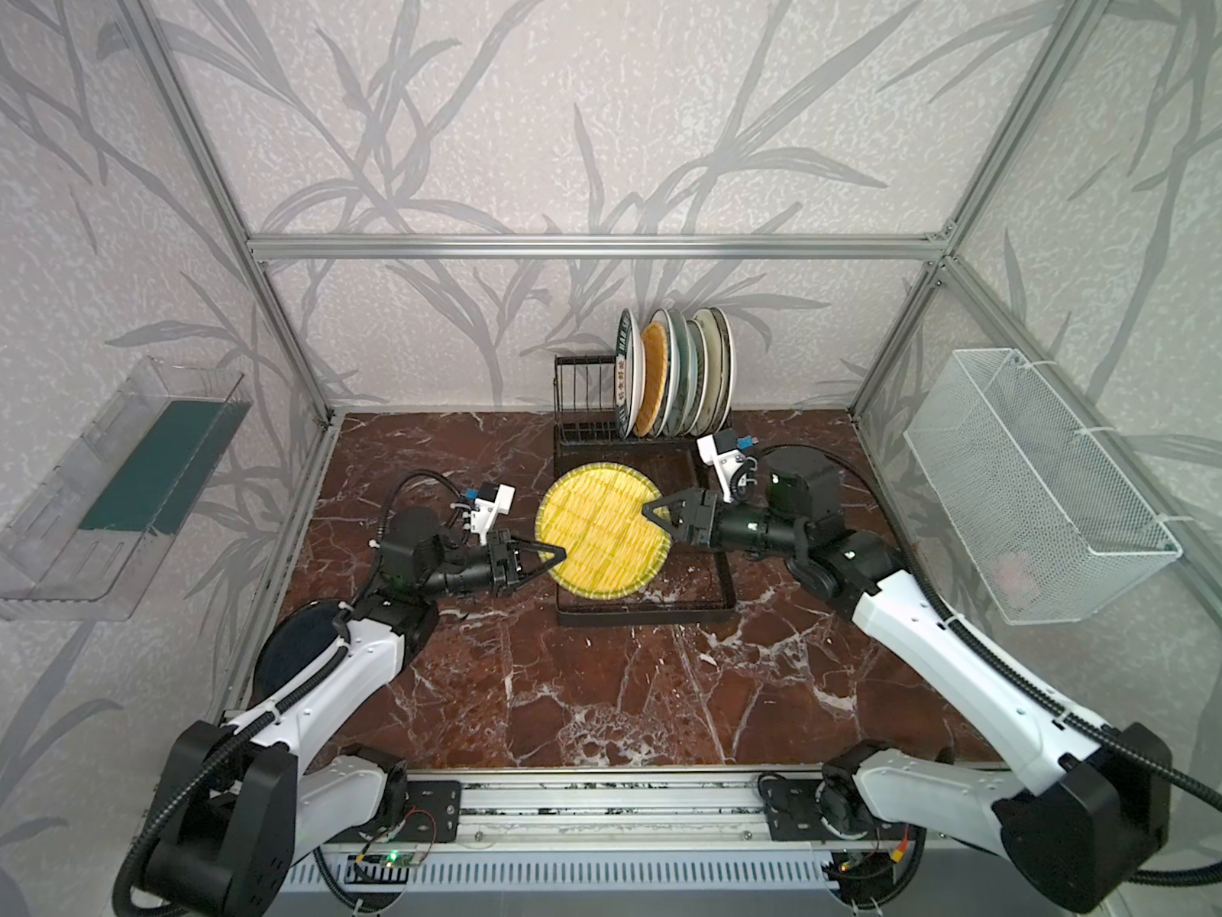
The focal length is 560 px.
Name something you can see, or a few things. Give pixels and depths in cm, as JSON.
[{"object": "sunburst plate teal rim", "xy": [722, 322], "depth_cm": 81.2}, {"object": "sunburst plate near basket", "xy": [706, 315], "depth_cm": 84.8}, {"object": "cream plate with plum blossoms", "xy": [721, 352], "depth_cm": 79.2}]
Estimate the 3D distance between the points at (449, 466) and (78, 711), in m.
0.662
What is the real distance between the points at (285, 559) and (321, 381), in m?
0.398
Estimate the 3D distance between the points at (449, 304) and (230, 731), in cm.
82.7
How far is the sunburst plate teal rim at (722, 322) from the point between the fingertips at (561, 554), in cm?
40.3
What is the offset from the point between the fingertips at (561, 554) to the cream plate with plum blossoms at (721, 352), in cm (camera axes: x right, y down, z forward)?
22.5, -27.6, 4.9
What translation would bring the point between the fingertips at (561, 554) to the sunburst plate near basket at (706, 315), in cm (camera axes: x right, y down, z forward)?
21.7, -34.3, 10.5
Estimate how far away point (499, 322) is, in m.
1.123
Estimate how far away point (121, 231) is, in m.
0.730
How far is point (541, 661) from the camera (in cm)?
89.9
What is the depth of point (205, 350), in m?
0.898
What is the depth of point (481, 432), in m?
1.217
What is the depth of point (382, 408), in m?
1.277
